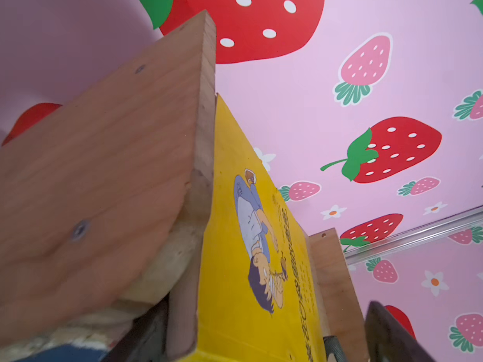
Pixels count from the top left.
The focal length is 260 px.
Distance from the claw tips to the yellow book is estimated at 0.04 metres.
